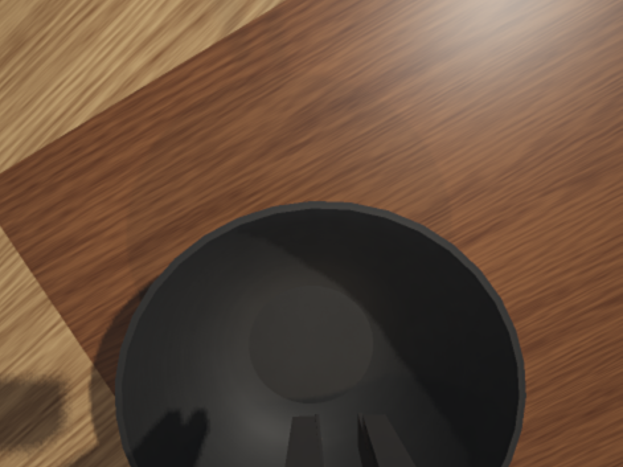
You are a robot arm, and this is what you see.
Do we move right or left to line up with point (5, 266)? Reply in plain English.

My answer: left.

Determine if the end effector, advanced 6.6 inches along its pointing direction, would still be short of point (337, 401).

No

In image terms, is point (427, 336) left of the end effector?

No

